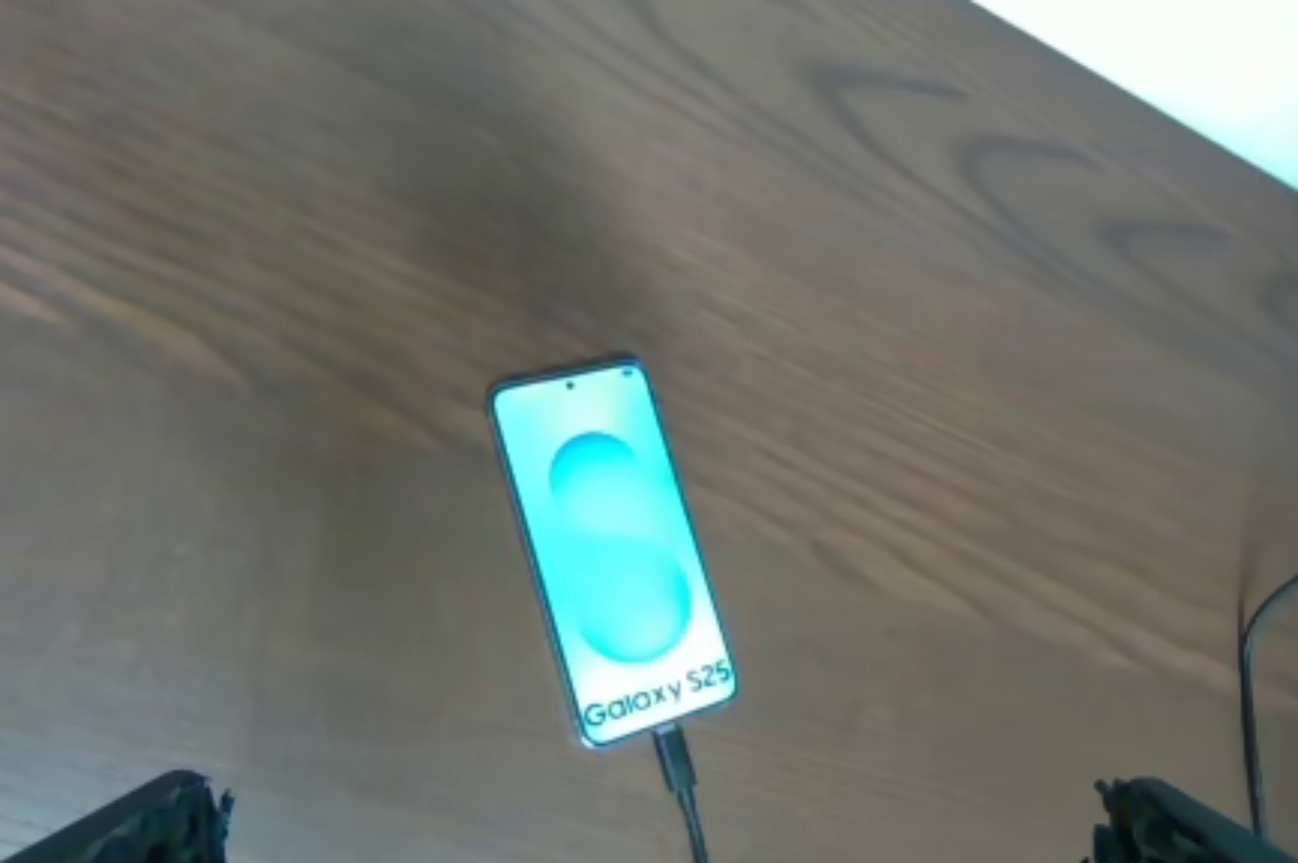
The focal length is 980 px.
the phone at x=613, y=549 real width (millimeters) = 68
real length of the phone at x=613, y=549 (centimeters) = 14.6
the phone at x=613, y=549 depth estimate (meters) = 0.388
